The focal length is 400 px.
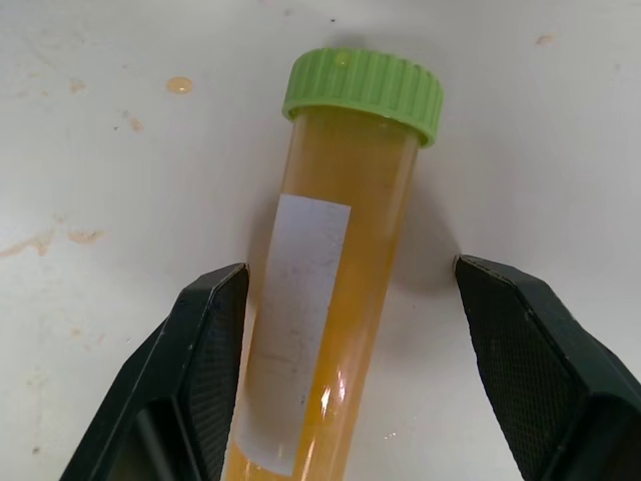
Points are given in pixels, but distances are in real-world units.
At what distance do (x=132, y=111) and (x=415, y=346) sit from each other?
10.2cm

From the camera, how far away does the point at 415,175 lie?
0.327 feet

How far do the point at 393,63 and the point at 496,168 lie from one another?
0.125ft

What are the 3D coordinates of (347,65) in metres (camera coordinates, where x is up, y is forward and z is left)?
(0.036, 0.081, -0.006)

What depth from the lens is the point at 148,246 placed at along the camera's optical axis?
0.115 m

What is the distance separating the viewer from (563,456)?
62mm

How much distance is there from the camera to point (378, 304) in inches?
3.50

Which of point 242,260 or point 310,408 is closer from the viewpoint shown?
point 310,408

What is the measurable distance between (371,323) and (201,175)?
62 millimetres

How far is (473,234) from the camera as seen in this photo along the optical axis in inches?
3.87

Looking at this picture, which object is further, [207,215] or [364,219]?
[207,215]

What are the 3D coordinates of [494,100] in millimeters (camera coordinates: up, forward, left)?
(36, 99, -44)

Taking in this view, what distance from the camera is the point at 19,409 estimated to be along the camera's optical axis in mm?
122

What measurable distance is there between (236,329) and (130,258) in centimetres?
4.7

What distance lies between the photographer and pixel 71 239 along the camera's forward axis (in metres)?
0.118

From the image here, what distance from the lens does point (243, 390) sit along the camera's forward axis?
0.093 m

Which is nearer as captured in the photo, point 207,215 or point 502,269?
point 502,269

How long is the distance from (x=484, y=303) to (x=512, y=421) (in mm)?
23

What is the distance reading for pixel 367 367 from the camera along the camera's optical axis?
93mm

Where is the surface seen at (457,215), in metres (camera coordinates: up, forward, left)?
(0.007, 0.099, -0.035)

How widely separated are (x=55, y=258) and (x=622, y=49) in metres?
0.166
